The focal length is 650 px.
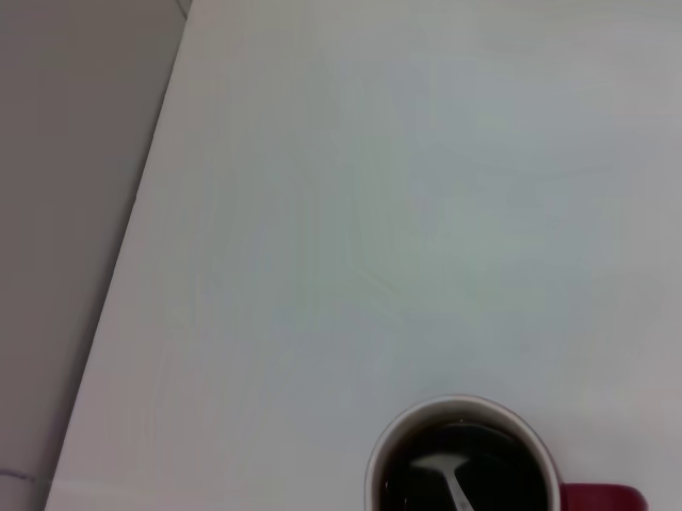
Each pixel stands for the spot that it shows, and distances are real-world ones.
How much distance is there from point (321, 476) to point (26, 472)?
0.593 ft

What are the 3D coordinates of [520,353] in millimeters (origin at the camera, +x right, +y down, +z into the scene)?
(105, 54, 367)

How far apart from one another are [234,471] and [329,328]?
0.099 meters

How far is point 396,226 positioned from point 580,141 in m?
0.129

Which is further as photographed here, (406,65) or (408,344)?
(406,65)

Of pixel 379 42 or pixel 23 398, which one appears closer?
pixel 23 398

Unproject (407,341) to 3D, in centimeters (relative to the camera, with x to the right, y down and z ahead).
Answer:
(4.4, 4.9, 38.6)

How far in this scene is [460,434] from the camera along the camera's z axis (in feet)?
1.013

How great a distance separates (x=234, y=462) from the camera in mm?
377

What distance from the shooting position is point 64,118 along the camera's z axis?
41.5cm

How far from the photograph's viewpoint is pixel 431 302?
39.3 centimetres

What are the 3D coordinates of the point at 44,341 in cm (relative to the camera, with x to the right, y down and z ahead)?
(-17.9, 5.1, 40.5)

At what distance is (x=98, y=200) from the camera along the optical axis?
45.4 cm

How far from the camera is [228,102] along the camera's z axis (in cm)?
50.9

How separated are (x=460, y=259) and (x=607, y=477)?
0.144 meters

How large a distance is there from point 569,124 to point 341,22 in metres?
0.201

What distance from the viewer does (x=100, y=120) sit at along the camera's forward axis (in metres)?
0.453

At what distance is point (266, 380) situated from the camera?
1.297 ft

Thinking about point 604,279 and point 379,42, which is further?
point 379,42

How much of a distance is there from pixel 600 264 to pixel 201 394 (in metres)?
0.250

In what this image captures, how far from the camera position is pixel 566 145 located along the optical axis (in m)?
0.422
